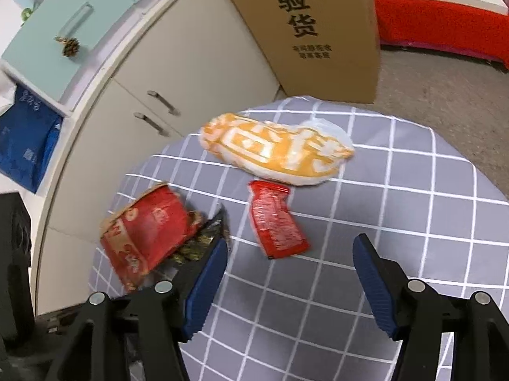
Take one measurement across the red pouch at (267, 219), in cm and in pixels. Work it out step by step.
True span ≈ 3.3 cm
Endpoints: (251, 226), (289, 212)
Span in pixels = √((289 − 251)² + (226 − 212)²) = 40 px
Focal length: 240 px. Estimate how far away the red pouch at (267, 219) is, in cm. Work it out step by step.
Distance = focal length × true span ÷ span in pixels = 240 × 3.3 ÷ 40 = 19.8 cm
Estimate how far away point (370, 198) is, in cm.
18.3
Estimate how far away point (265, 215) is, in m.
0.190
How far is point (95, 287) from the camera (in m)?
0.253
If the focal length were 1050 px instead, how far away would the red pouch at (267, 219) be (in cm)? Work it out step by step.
Distance = focal length × true span ÷ span in pixels = 1050 × 3.3 ÷ 40 = 86.6 cm
